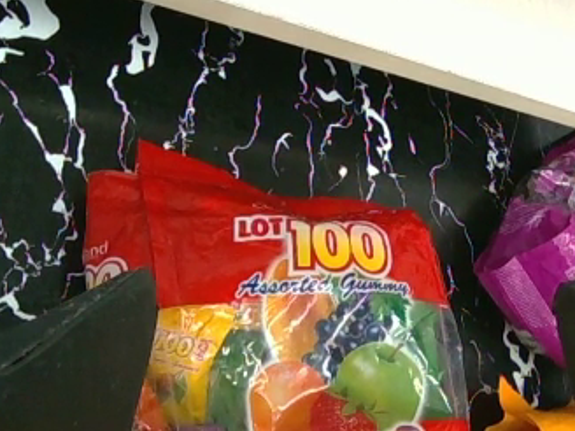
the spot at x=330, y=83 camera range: 15.7 inches
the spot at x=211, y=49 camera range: 14.4 inches
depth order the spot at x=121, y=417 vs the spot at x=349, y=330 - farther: the spot at x=349, y=330
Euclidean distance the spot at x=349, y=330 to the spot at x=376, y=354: 0.6 inches
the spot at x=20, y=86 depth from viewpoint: 12.1 inches
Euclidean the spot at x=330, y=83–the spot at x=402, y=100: 2.1 inches
